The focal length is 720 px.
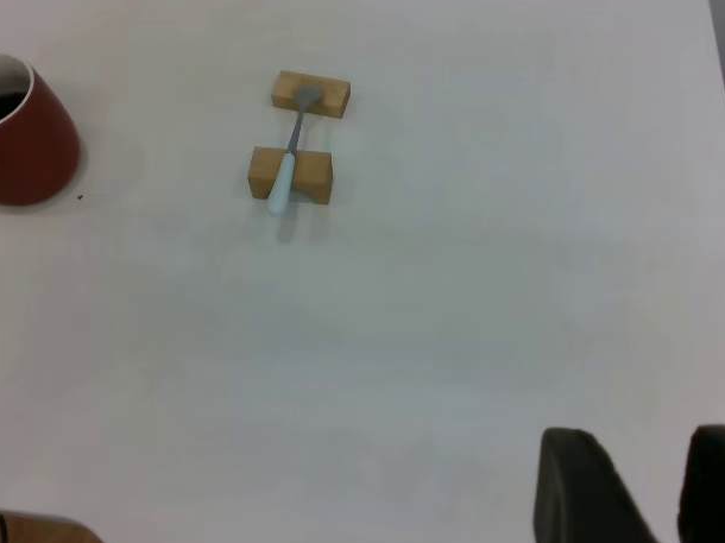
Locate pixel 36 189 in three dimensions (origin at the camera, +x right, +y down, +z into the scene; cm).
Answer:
(-25.2, -6.3, 55.9)

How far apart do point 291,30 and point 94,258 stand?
0.283 m

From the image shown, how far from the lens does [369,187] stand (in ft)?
1.914

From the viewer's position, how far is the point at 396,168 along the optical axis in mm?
593

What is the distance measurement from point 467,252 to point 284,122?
19.6 centimetres

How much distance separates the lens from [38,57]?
25.80 inches

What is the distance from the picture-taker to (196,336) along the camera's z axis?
0.516 metres

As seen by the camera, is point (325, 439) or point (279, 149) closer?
point (325, 439)

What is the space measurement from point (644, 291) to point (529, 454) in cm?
15.5

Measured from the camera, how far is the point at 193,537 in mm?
447

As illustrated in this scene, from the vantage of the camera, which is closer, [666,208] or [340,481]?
[340,481]

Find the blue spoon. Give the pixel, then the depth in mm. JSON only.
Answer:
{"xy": [289, 168], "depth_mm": 545}

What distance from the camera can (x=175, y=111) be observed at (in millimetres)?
624

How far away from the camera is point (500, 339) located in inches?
20.27

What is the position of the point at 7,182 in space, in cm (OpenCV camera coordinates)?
(-26.4, -6.6, 54.0)

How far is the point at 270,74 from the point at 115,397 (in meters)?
0.316

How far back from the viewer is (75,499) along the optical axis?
0.458m

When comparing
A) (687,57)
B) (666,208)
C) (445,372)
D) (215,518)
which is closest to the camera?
(215,518)
